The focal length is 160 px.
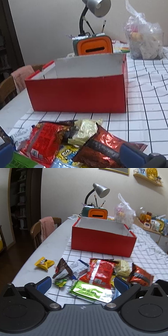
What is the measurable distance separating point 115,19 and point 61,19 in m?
0.411

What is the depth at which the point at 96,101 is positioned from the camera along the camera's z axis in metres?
0.416

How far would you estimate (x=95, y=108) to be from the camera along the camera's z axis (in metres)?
0.429

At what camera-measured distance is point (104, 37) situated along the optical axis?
2.675ft

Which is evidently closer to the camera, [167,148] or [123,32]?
[167,148]

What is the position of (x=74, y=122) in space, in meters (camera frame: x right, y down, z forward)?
(-0.020, 0.085, 0.356)

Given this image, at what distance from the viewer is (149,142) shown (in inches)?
11.85

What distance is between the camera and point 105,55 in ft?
1.891

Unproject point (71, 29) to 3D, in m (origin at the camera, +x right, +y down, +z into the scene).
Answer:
(-0.089, -0.430, 1.243)

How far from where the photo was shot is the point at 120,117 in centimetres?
39.9

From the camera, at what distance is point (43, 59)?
4.590 feet

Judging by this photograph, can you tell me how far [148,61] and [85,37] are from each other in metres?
0.336

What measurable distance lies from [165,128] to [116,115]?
0.431 feet

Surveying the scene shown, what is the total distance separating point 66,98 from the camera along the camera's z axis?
43.8 cm

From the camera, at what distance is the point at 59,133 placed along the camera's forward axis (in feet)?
0.997

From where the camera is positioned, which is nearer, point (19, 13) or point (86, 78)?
point (86, 78)

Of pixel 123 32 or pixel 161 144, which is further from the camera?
pixel 123 32

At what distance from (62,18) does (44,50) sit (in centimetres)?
32.7

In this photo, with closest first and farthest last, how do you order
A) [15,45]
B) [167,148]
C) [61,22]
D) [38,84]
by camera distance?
[167,148] → [38,84] → [61,22] → [15,45]

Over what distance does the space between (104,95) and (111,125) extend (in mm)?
75

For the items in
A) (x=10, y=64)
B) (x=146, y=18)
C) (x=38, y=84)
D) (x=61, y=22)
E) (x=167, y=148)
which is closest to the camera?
(x=167, y=148)

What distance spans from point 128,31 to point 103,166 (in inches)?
28.54

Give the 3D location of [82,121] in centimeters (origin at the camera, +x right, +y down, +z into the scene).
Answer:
(-0.2, 7.7, 33.2)
